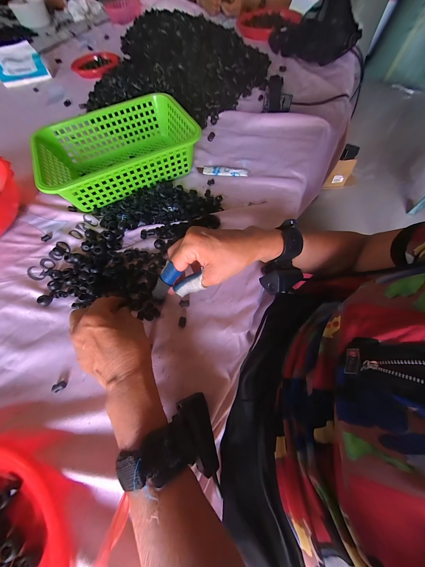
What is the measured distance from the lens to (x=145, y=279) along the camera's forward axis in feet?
1.05

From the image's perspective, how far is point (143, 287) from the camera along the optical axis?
0.32 m

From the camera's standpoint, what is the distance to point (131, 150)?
468 millimetres

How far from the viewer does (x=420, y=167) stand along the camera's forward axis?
1224mm

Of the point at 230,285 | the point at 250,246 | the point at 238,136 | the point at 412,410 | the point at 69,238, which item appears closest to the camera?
the point at 412,410

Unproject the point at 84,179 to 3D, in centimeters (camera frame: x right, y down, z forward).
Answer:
(-21.4, -17.5, 33.1)

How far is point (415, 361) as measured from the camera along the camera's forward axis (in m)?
0.15

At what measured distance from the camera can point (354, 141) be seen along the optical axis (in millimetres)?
1315

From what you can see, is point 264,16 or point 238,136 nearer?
point 238,136

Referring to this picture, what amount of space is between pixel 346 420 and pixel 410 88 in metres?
1.97

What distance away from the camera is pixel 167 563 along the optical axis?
5.22 inches

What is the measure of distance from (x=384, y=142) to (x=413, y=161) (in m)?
0.22

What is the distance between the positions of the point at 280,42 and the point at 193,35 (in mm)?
274

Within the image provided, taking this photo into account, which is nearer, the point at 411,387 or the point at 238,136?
the point at 411,387

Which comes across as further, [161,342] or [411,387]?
[161,342]

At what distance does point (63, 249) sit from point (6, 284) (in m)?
0.10

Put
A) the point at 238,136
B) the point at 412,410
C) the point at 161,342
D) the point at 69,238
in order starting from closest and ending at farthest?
1. the point at 412,410
2. the point at 161,342
3. the point at 69,238
4. the point at 238,136

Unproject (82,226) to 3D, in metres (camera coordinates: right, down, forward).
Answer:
(-0.248, -0.109, 0.375)

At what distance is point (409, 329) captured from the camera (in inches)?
6.40

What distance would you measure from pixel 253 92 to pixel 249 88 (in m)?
0.02

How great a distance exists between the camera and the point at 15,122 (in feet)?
1.88

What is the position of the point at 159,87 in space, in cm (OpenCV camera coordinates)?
(-13.2, -48.8, 49.2)

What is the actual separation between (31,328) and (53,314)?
0.03 meters
